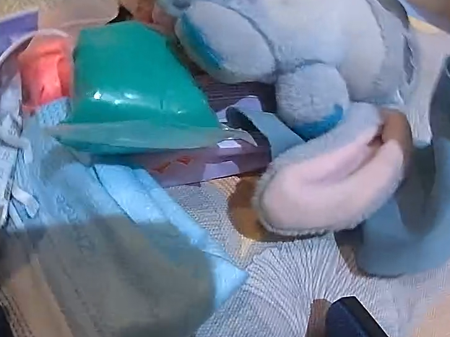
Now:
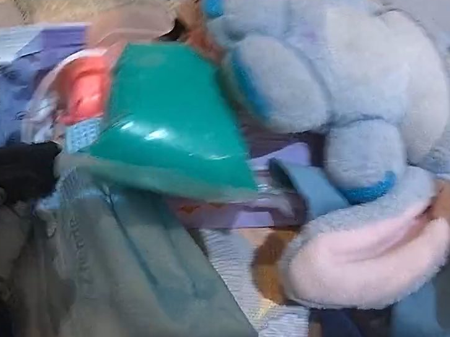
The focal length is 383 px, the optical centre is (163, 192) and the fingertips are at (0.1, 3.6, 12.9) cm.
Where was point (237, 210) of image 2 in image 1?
[205, 163]
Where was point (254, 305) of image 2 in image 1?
[236, 244]
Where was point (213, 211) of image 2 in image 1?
[183, 167]
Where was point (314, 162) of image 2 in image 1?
[267, 110]
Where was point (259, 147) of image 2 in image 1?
[216, 102]
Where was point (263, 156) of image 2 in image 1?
[221, 110]
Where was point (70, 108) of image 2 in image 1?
[35, 95]
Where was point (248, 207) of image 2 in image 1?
[214, 157]
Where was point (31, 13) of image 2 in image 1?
out of view
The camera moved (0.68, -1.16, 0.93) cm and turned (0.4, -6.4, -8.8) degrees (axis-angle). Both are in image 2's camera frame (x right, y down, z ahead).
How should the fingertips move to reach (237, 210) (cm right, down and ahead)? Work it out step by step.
In image 1: (205, 163)
Lens distortion: small
Without the rotation = (205, 163) rotated by (-0.4, 6.4, 8.8) degrees = (253, 175)
Disparity in y = 175 − 210 = -35 px
Pixels from centre = 175 − 192 = -17 px
Depth = (focal length × move down − pixels from centre × move ahead) / disparity = (383 × (-1.16) − (-17) × 0.93) / (-35) = (-444.28 − (-15.81)) / (-35) = -428.47 / (-35) = 12.2 cm
Right of the camera = (x − centre x) × depth / focal length = (237 − 163) × 12.2 / 383 = 2.4 cm
Down from the camera = (y − centre y) × depth / focal length = (210 − 192) × 12.2 / 383 = 0.6 cm
Offset = (right, down, depth) − fingertips = (2.4, 0.6, 12.2) − (0.1, 3.6, 12.9) = (2.3, -3.0, -0.7) cm
Is that point where the fingertips would close? no
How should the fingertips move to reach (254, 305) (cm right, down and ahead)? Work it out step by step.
In image 1: (236, 244)
Lens distortion: too large to triangulate
Estimated depth ≈ 11.1 cm
Right of the camera ≈ 2.8 cm
Down from the camera ≈ 3.4 cm
Offset = (right, down, depth) − fingertips = (2.8, 3.4, 11.1) − (0.1, 3.6, 12.9) = (2.7, -0.2, -1.8) cm
Is that point where the fingertips would close? maybe
